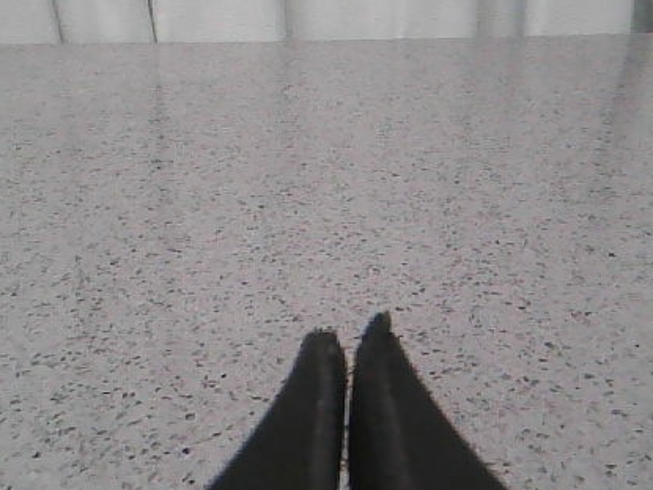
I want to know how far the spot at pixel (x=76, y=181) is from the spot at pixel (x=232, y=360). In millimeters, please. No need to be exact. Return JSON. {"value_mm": 170}
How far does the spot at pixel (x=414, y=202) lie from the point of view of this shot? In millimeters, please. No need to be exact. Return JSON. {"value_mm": 365}
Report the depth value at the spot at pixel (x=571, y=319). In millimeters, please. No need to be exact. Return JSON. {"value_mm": 282}
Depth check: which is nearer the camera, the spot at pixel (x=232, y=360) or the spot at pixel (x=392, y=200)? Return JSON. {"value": "spot at pixel (x=232, y=360)"}
